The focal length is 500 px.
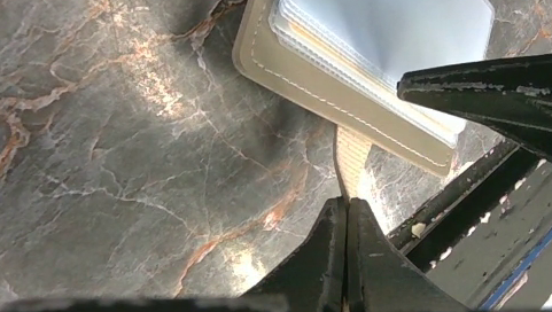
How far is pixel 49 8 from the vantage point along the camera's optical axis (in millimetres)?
122

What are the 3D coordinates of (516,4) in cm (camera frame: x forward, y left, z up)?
(21.8, -11.3, 7.2)

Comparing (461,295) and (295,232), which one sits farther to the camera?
(461,295)

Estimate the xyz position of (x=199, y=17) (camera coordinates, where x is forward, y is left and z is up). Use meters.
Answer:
(0.141, 0.020, 0.038)

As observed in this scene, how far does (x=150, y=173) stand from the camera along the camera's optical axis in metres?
0.146

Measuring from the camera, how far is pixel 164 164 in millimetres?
147

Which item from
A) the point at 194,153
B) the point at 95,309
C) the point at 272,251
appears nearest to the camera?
the point at 95,309

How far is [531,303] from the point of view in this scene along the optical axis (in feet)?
0.994

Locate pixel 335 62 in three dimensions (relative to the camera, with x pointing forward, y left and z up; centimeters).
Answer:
(14.3, -1.8, 2.7)

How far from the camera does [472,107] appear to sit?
5.18 inches

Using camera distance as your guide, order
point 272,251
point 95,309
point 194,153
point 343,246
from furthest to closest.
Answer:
1. point 272,251
2. point 194,153
3. point 343,246
4. point 95,309

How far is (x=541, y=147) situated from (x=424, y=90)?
41 millimetres

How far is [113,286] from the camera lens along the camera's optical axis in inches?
5.86

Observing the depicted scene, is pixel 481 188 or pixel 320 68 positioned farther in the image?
pixel 481 188

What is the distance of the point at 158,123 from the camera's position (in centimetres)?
14.3

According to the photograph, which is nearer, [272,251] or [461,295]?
[272,251]

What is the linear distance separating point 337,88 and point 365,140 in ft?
0.075

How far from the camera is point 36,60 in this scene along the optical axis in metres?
0.123

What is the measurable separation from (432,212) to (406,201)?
0.038 metres

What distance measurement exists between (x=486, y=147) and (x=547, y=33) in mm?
70

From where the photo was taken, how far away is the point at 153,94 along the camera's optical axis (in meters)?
0.140

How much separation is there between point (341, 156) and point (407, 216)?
0.245 feet
